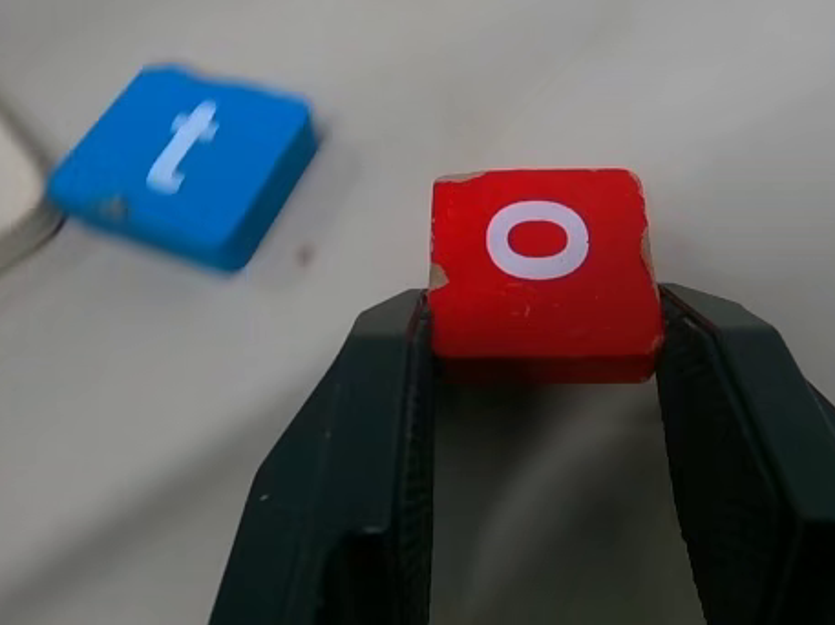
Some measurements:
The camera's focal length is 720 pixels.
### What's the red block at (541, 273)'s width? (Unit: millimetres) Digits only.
28

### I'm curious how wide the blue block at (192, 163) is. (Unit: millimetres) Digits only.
34

